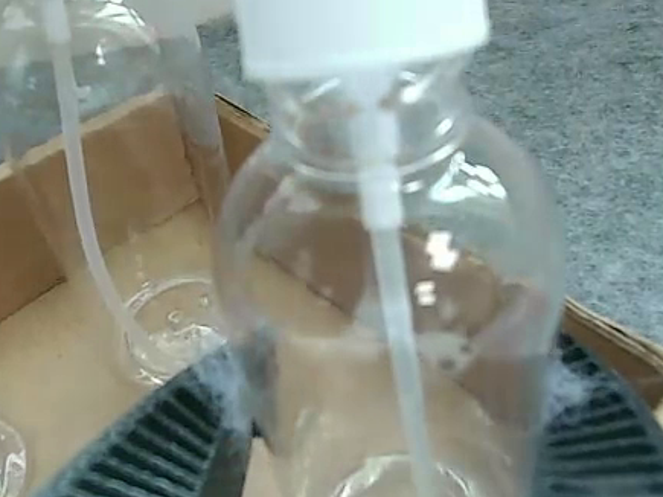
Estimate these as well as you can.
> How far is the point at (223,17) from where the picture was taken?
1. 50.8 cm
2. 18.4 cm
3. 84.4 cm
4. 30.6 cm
4
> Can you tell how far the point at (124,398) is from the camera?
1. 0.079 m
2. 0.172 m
2
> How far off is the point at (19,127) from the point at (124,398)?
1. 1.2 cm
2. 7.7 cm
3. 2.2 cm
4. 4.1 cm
2
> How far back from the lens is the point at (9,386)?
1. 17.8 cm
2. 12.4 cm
1
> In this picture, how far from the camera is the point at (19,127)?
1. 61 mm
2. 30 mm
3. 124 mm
3
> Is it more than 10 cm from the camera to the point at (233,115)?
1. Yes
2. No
1
